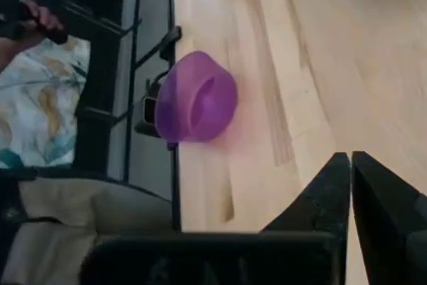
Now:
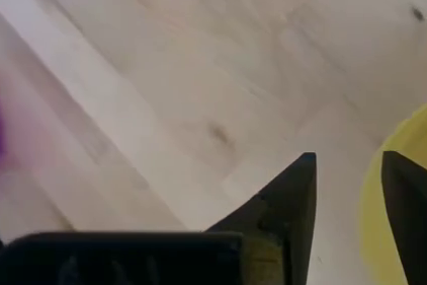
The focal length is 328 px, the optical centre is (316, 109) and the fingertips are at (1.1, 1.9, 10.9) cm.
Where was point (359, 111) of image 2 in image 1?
out of view
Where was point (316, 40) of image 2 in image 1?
out of view
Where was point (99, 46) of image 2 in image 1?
[322, 98]
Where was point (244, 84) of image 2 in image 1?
[410, 159]
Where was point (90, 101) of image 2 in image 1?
[296, 127]
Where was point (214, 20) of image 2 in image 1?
[407, 111]
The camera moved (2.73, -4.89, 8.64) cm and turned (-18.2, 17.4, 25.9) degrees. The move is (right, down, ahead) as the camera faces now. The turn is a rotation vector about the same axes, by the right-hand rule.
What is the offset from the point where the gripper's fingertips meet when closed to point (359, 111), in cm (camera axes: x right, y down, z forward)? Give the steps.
In image 1: out of view, so can't triangulate
Depth ≈ 16.8 cm
Right of the camera = (x - centre x) * depth / focal length = (359 - 316) * 16.8 / 328 = 2.2 cm
Down from the camera = (y - centre y) * depth / focal length = (111 - 109) * 16.8 / 328 = 0.1 cm
Offset = (right, down, depth) - fingertips = (2.2, 0.1, 16.8) - (1.1, 1.9, 10.9) = (1.1, -1.8, 5.9) cm
Between the fingers? no
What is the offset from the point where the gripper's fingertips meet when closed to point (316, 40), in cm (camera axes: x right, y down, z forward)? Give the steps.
In image 1: out of view, so can't triangulate
Depth ≈ 16.9 cm
Right of the camera = (x - centre x) * depth / focal length = (316 - 316) * 16.9 / 328 = 0.0 cm
Down from the camera = (y - centre y) * depth / focal length = (40 - 109) * 16.9 / 328 = -3.6 cm
Offset = (right, down, depth) - fingertips = (0.0, -3.6, 16.9) - (1.1, 1.9, 10.9) = (-1.1, -5.5, 6.0) cm
Between the fingers? no
